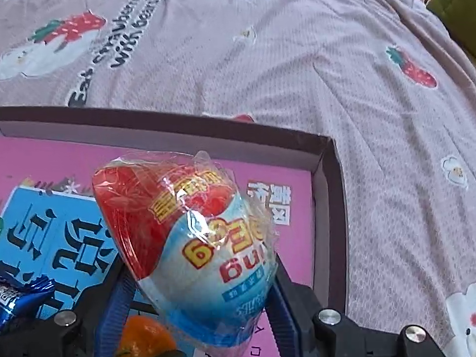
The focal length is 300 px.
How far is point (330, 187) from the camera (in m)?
0.181
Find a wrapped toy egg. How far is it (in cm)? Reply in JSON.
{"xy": [186, 241], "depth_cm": 8.3}
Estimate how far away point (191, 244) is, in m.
0.083
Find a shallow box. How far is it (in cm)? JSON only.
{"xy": [330, 211], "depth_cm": 17.4}
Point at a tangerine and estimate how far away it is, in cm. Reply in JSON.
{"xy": [147, 349], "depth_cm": 12.1}
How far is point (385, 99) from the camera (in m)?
0.249
